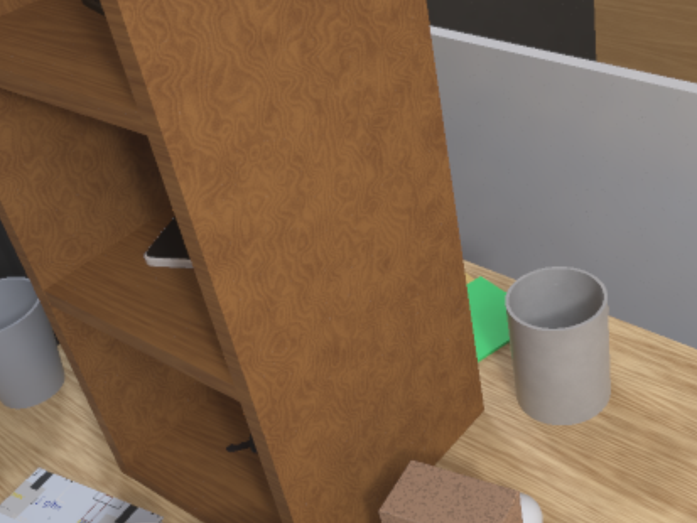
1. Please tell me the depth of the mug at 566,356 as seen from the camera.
30.6 inches.
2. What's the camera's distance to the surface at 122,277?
29.5 inches.
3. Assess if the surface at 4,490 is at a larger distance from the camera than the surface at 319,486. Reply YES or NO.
YES.
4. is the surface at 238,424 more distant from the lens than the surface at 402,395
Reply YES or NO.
YES.
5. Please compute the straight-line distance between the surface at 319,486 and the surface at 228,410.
8.6 inches.
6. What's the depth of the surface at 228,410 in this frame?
35.4 inches.
